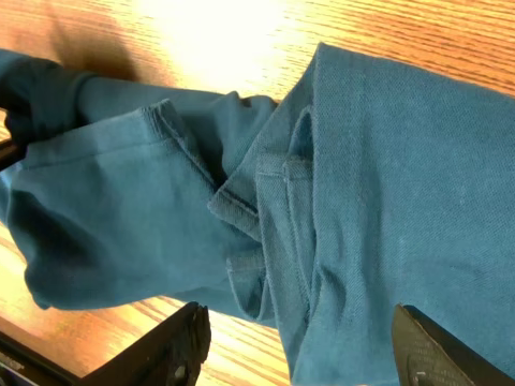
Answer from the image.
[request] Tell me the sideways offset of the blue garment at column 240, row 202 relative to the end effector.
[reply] It's 3.4 cm left.
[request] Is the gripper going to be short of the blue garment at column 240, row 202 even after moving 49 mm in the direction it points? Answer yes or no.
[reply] yes
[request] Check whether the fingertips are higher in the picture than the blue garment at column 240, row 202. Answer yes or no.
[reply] No.
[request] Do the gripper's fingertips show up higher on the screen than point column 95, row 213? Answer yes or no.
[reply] No.
